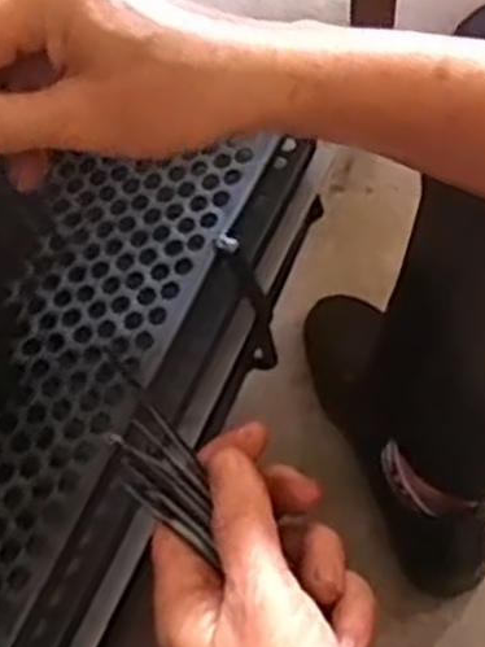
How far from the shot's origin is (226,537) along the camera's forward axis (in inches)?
12.79

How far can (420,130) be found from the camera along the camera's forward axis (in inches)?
12.42

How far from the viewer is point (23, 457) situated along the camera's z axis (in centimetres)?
38.0

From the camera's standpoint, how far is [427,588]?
0.753 meters

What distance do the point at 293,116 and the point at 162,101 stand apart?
0.044 metres

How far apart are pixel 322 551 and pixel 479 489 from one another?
1.106ft

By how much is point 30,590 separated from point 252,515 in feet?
0.289

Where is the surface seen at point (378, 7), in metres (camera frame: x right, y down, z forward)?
(0.110, -0.258, 0.735)

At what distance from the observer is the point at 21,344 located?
0.399 meters

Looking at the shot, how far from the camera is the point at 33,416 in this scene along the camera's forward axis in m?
0.385

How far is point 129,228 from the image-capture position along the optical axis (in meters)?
0.416

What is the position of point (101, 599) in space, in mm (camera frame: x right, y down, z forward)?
(-57, 113, 423)

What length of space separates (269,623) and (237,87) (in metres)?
0.167

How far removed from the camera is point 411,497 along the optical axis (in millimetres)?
690

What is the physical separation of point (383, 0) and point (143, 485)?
51.8 cm

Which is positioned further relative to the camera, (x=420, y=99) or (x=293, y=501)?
(x=293, y=501)

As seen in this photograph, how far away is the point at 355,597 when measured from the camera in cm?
33.2

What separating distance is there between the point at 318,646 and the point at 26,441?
0.142 m

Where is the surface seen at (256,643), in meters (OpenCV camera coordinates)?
(0.005, 0.094, 0.298)
